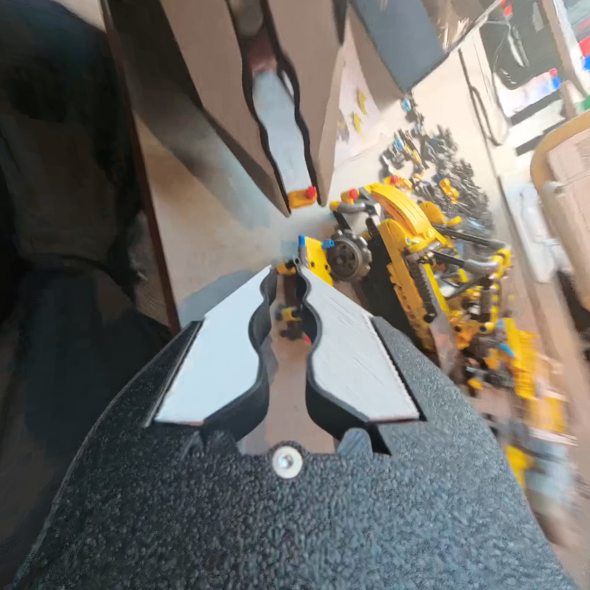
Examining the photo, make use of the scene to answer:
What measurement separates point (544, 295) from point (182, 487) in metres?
0.679

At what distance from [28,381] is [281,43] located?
245mm

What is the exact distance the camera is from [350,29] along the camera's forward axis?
299 mm

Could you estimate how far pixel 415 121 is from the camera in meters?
0.351

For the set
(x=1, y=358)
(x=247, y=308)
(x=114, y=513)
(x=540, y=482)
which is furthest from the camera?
(x=540, y=482)

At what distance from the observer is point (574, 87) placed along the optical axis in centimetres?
127.5

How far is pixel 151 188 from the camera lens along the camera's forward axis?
0.488 ft

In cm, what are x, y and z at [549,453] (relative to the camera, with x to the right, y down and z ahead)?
(30.2, 18.9, 31.7)

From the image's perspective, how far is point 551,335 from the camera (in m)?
0.487

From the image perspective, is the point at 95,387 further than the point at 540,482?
No

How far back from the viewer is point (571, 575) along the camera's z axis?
0.333 metres

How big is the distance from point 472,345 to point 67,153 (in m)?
0.367

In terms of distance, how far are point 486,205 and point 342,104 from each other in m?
0.295

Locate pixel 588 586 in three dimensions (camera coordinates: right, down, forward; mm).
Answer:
(387, 385, 352)

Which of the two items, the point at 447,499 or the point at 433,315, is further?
the point at 433,315

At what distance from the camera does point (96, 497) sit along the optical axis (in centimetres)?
4.9

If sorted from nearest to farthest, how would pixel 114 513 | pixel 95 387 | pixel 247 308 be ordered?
1. pixel 114 513
2. pixel 247 308
3. pixel 95 387

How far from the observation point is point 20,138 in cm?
19.4

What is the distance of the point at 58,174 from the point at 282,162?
0.609 ft

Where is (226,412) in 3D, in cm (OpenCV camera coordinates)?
(-1.7, 2.9, 6.4)

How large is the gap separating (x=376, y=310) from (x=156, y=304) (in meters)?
0.714

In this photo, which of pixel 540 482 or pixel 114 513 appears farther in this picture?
pixel 540 482

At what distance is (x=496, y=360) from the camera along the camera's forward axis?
0.684ft
